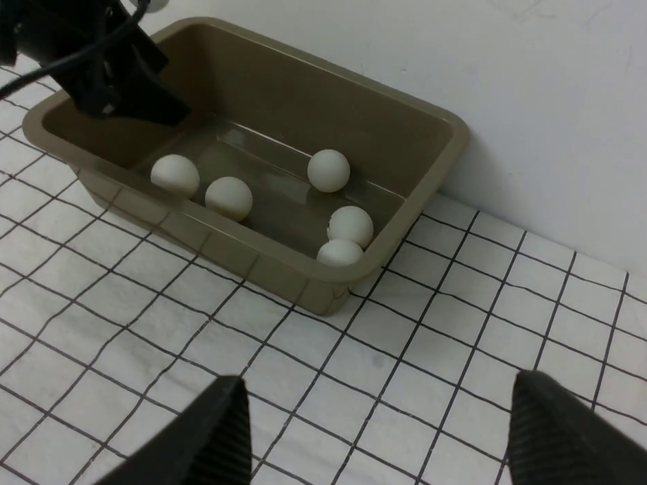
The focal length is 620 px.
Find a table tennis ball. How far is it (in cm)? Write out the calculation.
Location: (328, 172)
Edges: (307, 171), (350, 171)
Span in the image = 350 - 307 = 43 px
Physical span ~ 3.9 cm
Depth = focal length * physical span / span in the image = 620 * 3.9 / 43 = 56.2 cm
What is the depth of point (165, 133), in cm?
60.6
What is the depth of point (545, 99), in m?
0.496
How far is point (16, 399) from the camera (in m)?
0.420
